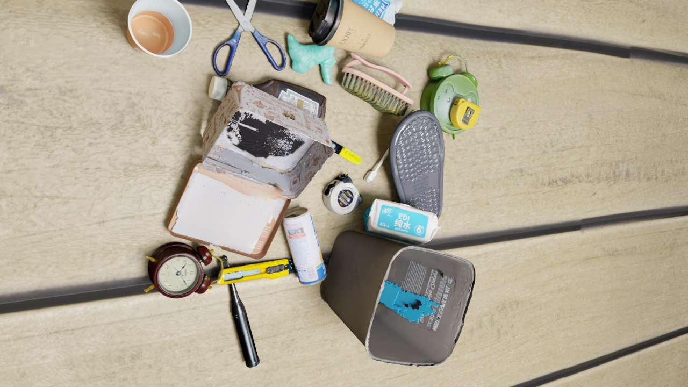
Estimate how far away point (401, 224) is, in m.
0.906
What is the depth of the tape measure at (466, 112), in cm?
96.4
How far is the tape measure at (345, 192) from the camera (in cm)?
92.5
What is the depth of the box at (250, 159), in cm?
80.2
